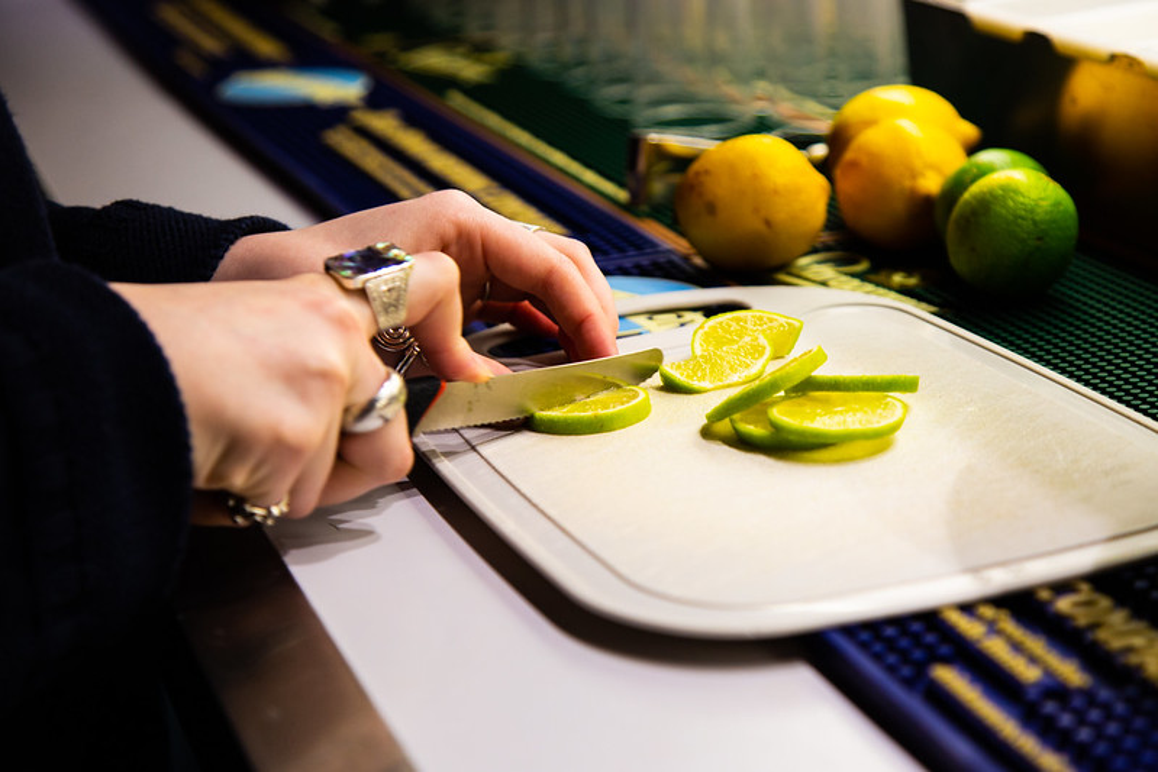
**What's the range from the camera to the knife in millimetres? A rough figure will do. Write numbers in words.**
Six hundred fifty-three millimetres.

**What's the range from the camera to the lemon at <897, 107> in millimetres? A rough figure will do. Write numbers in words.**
Eight hundred sixty-two millimetres.

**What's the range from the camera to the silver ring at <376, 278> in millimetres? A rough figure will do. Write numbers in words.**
Five hundred ninety-seven millimetres.

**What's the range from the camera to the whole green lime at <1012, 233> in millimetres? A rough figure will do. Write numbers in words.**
Seven hundred forty-seven millimetres.

